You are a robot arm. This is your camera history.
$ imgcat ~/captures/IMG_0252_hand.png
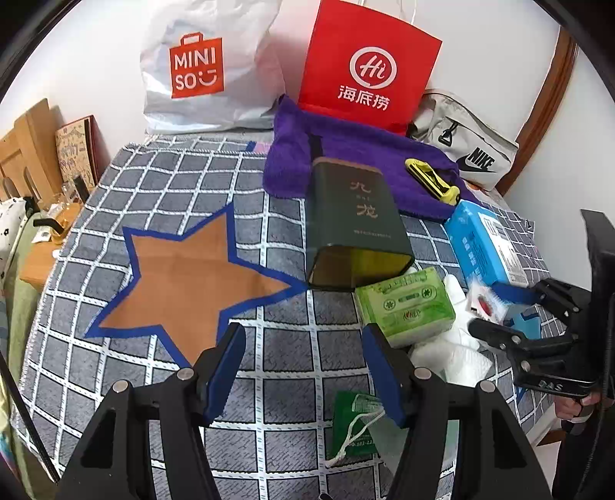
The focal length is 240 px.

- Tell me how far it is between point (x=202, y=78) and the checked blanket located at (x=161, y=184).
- 16.4 cm
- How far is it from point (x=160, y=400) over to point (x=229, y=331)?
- 5.0 cm
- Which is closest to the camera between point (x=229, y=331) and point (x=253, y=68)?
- point (x=229, y=331)
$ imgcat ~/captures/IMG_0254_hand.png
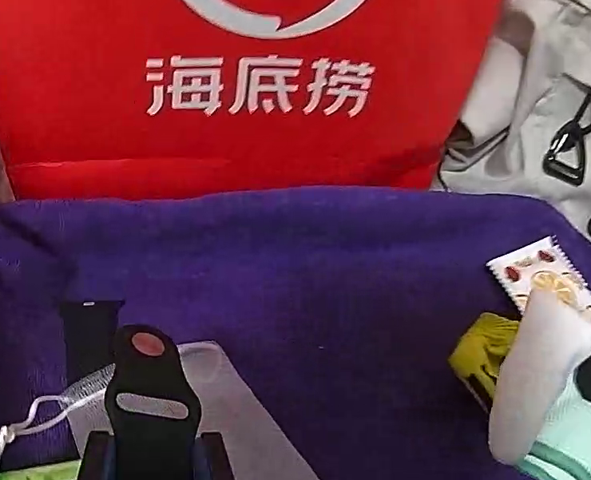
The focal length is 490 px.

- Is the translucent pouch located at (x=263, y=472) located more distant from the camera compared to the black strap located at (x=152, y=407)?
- yes
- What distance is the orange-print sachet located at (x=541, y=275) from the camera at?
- 25.4 cm
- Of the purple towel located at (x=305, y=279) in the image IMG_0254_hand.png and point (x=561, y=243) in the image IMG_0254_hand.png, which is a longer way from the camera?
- point (x=561, y=243) in the image IMG_0254_hand.png
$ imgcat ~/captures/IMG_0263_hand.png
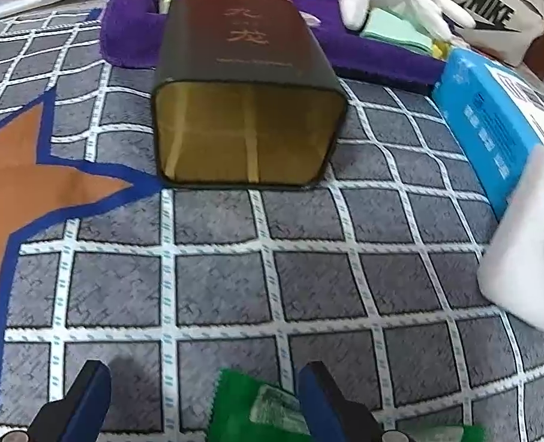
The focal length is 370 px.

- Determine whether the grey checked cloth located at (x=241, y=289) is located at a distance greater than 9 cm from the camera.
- yes
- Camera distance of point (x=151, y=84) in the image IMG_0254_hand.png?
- 18.1 cm
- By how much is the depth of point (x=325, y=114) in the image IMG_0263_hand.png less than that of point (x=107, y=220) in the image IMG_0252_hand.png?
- 4.3 cm
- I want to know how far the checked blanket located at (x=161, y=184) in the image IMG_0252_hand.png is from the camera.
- 24.1 cm
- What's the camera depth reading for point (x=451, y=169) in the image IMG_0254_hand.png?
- 32.9 cm
